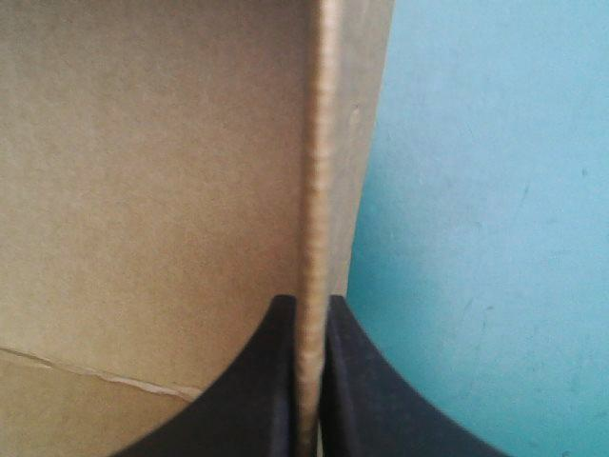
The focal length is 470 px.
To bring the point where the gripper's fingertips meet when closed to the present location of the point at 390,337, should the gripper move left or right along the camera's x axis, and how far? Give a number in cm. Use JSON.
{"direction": "right", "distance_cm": 5.7}

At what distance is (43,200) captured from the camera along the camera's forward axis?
178 millimetres

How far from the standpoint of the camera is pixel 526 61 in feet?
1.050

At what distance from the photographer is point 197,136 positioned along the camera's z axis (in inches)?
6.24

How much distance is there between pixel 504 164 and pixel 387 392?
0.273 meters

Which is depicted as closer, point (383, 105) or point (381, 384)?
point (381, 384)

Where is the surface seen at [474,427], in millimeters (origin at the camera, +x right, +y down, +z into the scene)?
(110, 142, 305)

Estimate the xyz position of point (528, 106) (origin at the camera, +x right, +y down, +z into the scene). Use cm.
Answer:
(15.0, -6.7, 31.7)

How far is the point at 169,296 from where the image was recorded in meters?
0.182

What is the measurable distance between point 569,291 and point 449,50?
178mm

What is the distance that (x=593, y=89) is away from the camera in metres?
0.311

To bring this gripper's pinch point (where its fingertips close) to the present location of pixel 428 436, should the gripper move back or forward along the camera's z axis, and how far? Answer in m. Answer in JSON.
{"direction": "back", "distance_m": 0.058}

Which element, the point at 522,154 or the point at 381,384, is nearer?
the point at 381,384

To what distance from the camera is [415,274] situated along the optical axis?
317 mm

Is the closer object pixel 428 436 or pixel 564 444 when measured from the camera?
pixel 428 436

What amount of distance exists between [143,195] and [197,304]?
0.046m

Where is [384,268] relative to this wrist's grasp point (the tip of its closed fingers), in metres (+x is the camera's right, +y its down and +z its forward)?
(0.054, 0.011, 0.198)

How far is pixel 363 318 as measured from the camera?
1.051 feet

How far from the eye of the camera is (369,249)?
32.3 cm

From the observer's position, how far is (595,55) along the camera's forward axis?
1.028 feet

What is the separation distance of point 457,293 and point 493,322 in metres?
0.028

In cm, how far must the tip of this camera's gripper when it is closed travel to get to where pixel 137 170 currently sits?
8.7

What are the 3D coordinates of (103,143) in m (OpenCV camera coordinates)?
(-0.070, -0.022, 0.166)

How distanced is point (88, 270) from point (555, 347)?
277 millimetres

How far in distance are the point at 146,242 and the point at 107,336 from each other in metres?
0.049
